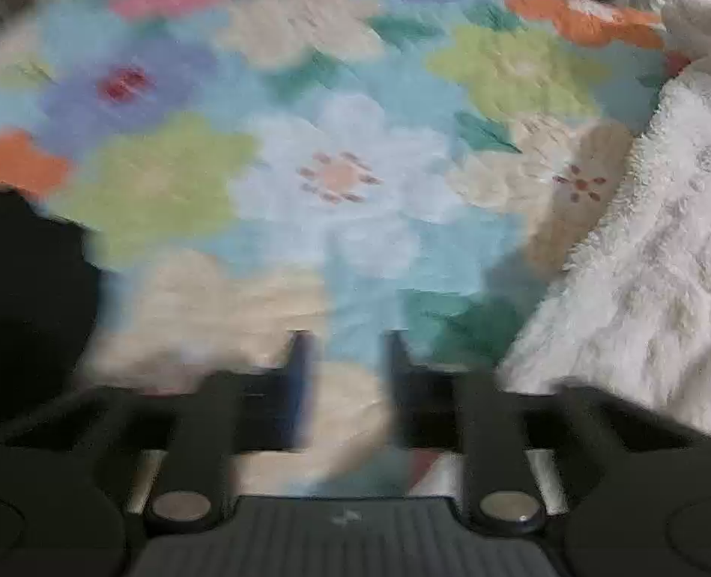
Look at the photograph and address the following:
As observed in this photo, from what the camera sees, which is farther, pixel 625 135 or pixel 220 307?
pixel 625 135

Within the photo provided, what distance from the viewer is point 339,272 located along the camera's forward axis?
286 millimetres

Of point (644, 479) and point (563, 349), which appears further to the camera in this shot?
point (563, 349)

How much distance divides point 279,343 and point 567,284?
137 millimetres

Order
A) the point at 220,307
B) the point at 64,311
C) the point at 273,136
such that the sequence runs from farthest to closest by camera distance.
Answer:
the point at 273,136, the point at 220,307, the point at 64,311

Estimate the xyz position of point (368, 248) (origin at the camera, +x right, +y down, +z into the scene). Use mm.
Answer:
(7, -21, 296)

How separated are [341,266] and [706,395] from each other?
0.620 feet

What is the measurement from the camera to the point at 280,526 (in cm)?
6.4

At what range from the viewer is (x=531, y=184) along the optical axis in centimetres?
32.4

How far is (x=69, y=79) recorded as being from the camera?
0.412m

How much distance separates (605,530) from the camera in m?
0.059

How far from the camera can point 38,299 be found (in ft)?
0.662

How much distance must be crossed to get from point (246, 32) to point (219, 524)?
465 millimetres

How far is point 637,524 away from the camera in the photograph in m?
0.059

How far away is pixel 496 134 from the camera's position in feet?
1.164

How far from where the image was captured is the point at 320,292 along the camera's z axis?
0.279 metres

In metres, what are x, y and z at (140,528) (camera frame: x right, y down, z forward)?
(-0.027, 0.031, 0.064)

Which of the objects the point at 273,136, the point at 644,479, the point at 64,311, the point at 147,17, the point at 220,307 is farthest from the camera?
the point at 147,17

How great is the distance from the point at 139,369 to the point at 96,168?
6.37 inches

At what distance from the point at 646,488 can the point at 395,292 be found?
0.215 metres

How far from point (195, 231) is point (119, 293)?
5.6 cm

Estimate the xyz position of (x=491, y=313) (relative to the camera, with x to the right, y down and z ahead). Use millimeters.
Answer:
(66, 13, 268)

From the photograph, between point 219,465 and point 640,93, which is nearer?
point 219,465
